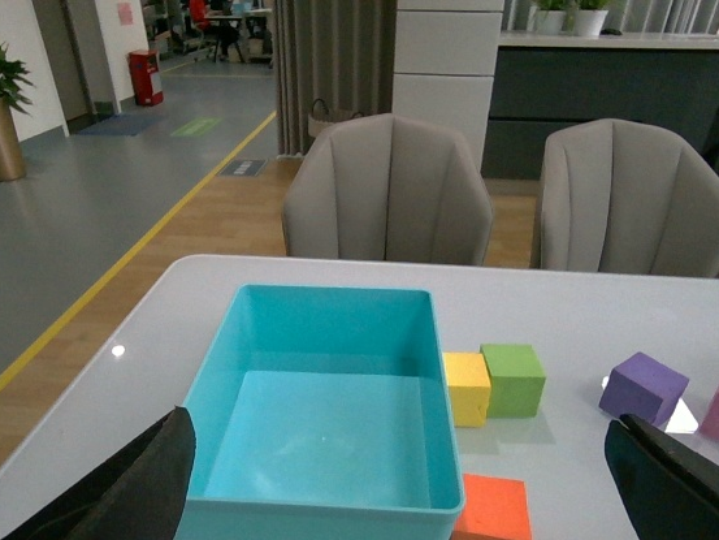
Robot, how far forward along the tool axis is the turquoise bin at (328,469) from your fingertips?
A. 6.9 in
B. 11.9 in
B.
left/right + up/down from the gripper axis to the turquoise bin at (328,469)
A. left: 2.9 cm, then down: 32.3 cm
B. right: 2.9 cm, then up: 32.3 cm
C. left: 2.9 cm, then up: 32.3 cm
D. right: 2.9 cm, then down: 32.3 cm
A.
